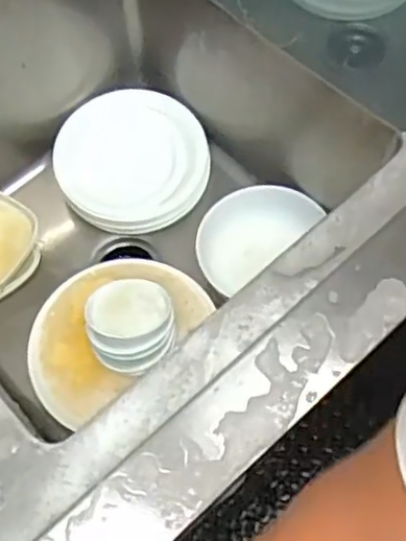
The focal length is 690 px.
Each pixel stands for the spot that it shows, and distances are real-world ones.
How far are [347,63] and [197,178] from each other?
0.924ft

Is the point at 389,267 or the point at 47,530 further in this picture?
the point at 389,267

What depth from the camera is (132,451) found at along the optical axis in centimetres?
58.1

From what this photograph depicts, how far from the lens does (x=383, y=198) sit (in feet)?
2.33

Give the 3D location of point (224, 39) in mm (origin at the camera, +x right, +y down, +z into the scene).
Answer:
(28, -298, 889)

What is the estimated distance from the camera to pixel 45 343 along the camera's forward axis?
37.23 inches

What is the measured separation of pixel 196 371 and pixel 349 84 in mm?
629

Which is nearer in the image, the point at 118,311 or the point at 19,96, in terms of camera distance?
the point at 118,311

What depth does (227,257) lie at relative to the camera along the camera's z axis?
1044mm

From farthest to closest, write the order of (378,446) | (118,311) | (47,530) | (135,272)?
(135,272) → (118,311) → (47,530) → (378,446)

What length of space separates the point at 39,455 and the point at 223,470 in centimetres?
16.2

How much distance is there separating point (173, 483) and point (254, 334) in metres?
0.15

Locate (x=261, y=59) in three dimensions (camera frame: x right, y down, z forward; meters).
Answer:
(0.072, -0.263, 0.862)

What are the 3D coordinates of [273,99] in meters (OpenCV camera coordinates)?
(0.093, -0.225, 0.913)

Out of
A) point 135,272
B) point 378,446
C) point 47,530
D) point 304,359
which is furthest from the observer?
point 135,272

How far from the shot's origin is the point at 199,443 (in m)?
0.58

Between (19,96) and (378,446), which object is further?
(19,96)

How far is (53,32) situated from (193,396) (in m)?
0.65

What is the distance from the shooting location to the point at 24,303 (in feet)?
3.49

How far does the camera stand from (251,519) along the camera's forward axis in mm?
1413

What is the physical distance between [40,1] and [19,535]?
0.71 metres

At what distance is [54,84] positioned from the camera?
1093mm

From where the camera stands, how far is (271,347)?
0.62 meters
